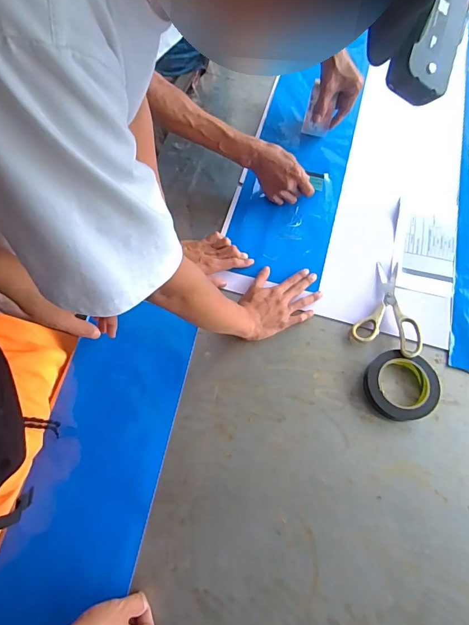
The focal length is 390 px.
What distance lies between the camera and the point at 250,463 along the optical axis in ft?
1.989

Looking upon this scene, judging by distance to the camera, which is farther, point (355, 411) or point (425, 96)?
point (355, 411)

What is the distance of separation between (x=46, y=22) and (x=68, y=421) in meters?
0.589

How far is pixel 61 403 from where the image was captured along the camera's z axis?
0.647 meters

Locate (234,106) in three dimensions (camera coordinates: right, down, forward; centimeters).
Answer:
(-0.1, -47.6, 89.2)

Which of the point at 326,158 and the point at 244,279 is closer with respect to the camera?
the point at 244,279

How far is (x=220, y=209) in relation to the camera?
2.613 ft

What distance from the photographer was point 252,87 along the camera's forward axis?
90.1 centimetres

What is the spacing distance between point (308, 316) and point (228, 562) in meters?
0.403

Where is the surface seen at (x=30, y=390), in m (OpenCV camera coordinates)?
(-0.291, 0.110, 0.548)

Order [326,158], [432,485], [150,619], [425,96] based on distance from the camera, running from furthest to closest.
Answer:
[326,158]
[432,485]
[150,619]
[425,96]

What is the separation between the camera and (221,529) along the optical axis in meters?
0.566

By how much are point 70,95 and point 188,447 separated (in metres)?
0.524

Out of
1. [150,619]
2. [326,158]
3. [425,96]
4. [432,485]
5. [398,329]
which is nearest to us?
[425,96]

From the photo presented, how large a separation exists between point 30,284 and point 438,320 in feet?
2.137

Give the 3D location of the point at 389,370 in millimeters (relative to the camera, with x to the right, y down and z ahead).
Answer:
(263, 99, 661)

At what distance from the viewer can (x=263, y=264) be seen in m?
0.737

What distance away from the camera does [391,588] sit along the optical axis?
0.543 metres

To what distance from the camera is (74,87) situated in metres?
0.203

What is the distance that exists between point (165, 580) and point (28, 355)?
37.5 cm

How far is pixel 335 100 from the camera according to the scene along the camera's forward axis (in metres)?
0.762

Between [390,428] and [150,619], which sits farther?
[390,428]

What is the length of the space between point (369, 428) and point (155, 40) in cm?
58.3
